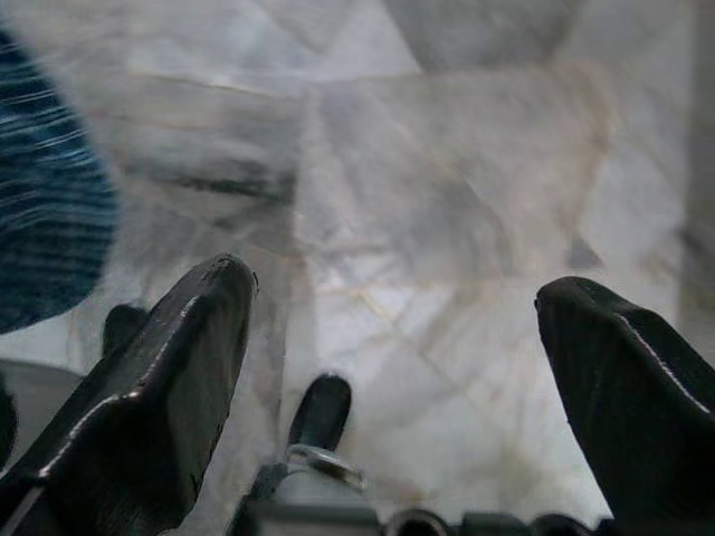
How far from the spot at pixel (461, 337) is the spot at pixel (620, 362), in meters? Just the number.
0.593
Next, the distance between the spot at pixel (445, 271) and the spot at pixel (337, 422). (in meters) Just the number.
0.258
I need to know: is the spot at pixel (620, 362) nearer the camera than the spot at pixel (445, 271) is?
yes
Find the distance between the spot at pixel (151, 276) and the camera. (in meters) Just the number.
0.641
Which is farther out, the spot at pixel (658, 420) or the spot at pixel (164, 183)?
spot at pixel (164, 183)
camera to the spot at pixel (461, 337) distance pls
(in meters) Just the number.
0.648
At what distance from the camera does the spot at pixel (337, 422) appear, in meters? Just the number.
0.610
Based on this photo, what's the distance between the spot at pixel (151, 276) and the spot at pixel (658, 420), in meters? Just the number.
0.668
